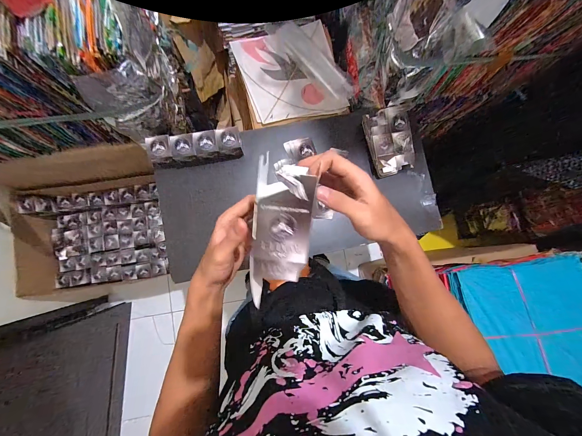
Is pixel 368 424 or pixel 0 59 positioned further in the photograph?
pixel 0 59

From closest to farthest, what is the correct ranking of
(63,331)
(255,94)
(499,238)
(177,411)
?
(177,411)
(255,94)
(63,331)
(499,238)

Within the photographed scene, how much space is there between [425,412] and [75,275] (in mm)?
1291

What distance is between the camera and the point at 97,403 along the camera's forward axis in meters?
1.184

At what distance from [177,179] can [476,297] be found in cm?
87.6

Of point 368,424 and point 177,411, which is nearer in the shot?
point 368,424

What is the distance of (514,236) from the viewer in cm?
117.7

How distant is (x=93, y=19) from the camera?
1.427ft

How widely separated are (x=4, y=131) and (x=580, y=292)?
1.494 m

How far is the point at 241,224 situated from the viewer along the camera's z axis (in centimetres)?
26.6

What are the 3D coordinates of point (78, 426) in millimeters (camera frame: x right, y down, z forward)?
(-931, 916, 1106)

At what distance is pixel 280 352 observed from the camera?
29.6 cm

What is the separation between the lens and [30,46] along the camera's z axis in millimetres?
398

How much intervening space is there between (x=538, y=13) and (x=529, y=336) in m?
0.766

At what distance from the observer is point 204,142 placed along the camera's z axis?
664 mm

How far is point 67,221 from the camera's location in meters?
1.042

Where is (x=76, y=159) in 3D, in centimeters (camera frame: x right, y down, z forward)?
(-77.6, -21.2, 90.9)

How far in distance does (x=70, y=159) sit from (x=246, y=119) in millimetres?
659

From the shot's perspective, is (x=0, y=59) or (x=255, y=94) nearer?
(x=0, y=59)

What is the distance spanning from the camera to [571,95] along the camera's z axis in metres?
0.788

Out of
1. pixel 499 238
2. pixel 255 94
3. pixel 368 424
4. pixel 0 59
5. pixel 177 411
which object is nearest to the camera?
pixel 368 424

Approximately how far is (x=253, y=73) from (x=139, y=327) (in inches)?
55.24

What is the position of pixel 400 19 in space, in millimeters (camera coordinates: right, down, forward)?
(268, -486, 613)
